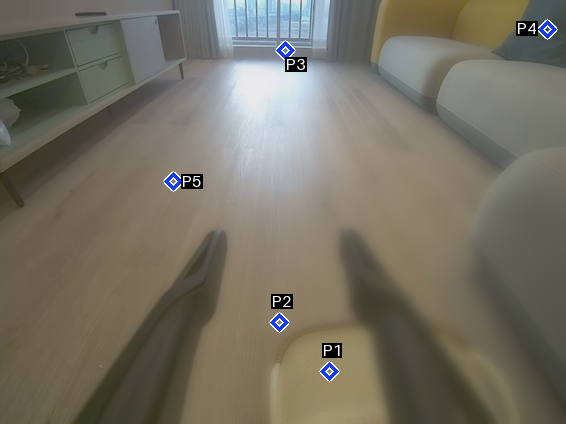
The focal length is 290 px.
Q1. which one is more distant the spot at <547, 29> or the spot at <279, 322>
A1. The spot at <547, 29>

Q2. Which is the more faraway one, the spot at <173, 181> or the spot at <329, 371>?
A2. The spot at <173, 181>

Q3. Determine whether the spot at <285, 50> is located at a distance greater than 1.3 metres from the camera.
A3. Yes

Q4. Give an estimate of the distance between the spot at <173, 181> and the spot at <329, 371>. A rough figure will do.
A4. 0.9 metres

